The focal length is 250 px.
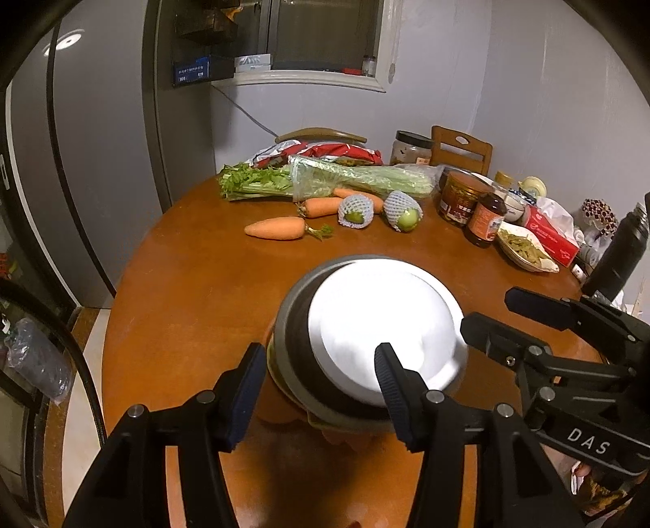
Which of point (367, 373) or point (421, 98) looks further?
point (421, 98)

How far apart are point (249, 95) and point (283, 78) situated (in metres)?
0.195

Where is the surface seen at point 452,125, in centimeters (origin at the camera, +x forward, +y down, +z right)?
(115.0, -97.0, 79.9)

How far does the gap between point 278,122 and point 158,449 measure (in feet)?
4.636

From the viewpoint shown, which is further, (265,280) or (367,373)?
(265,280)

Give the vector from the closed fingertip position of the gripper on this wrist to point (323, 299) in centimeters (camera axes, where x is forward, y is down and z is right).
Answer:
(3.5, -2.4, 0.1)

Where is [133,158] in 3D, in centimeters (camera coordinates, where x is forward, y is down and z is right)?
(54.1, -39.5, -59.9)

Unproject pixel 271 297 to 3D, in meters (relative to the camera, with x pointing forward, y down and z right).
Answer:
(0.278, 0.016, -0.057)

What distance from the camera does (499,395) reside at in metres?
0.205

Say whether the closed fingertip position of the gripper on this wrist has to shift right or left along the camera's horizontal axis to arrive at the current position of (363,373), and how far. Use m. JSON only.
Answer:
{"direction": "right", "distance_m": 0.024}

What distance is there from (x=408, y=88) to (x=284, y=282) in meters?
1.383

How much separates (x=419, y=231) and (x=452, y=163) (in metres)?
1.033

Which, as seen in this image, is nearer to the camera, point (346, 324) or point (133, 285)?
point (346, 324)

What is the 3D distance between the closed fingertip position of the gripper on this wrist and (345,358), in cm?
2.2

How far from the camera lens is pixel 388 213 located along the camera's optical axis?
390 millimetres

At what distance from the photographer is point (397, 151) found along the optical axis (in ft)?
1.670

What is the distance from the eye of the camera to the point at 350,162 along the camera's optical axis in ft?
1.497

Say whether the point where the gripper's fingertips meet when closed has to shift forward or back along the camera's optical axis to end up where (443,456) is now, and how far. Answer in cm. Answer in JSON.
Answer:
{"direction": "back", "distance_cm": 8.4}

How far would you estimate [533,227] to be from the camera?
0.438 meters

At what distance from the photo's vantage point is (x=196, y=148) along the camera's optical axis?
928 millimetres

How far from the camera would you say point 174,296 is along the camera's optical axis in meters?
0.263

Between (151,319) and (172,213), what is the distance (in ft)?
0.824

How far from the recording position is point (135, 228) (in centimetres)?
72.4

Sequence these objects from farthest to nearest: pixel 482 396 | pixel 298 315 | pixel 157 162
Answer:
1. pixel 157 162
2. pixel 482 396
3. pixel 298 315

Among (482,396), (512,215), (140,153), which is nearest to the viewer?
(482,396)

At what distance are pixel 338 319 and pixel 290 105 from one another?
131.9 cm

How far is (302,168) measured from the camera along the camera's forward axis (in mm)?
386
